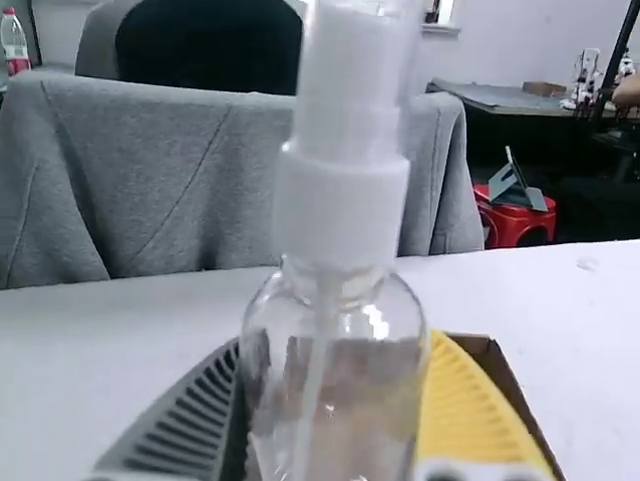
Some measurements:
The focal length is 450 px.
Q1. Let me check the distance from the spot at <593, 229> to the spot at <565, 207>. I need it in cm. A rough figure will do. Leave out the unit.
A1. 15

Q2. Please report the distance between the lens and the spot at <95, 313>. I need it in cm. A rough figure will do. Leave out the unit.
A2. 43

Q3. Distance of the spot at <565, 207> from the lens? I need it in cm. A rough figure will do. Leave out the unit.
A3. 163

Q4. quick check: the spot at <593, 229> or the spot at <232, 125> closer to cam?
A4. spot at <232, 125>

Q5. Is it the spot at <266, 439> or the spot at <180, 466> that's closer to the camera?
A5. spot at <180, 466>

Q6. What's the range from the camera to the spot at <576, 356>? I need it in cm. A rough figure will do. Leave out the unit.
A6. 42

